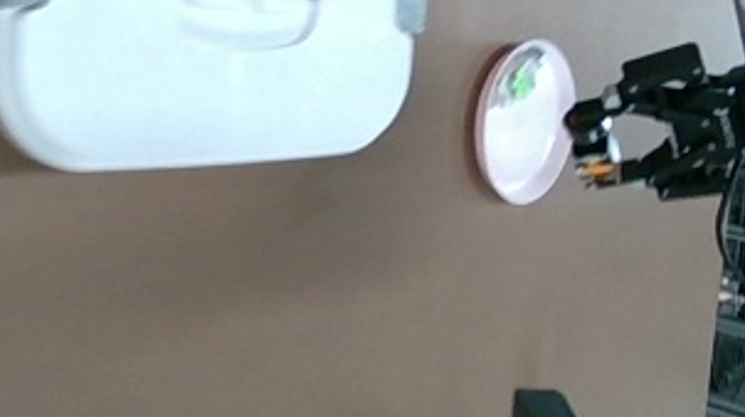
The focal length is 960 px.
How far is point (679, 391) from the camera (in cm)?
146.1
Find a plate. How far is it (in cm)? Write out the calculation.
Location: (524, 99)
Endpoints: (515, 203), (530, 41)
Apparent size = √((530 − 515)² + (203 − 41)²) = 163 px
Actual size ≈ 18.3 cm
Depth = focal length × actual size ÷ apparent size = 960 × 18.3 ÷ 163 = 107.8 cm
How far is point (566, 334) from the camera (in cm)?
120.0
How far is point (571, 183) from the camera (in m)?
1.173
